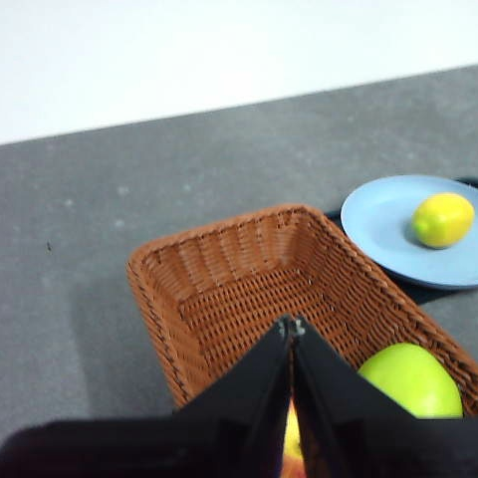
Q1. Suppose a camera move to centre the lemon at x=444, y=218 is too small. Which side of centre will the lemon still be on, right or left?
A1. right

Q2. Sliding the camera sideways to get the plate at x=377, y=209 out of the shot quickest, which way should it move, right or left?
A2. left

Q3. Suppose you skip the larger green stemmed fruit at x=404, y=370 except when it is nearer the camera than the lemon. Do you skip the larger green stemmed fruit at x=404, y=370?
A3. no

